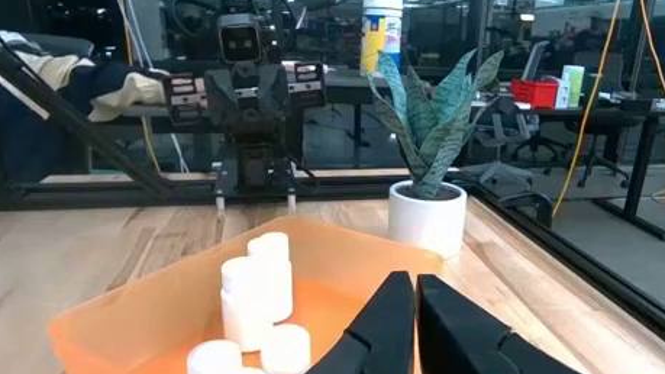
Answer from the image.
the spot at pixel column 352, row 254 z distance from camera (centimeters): 45.7
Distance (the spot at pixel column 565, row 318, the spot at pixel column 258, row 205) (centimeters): 45.9
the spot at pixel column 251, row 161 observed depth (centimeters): 72.8
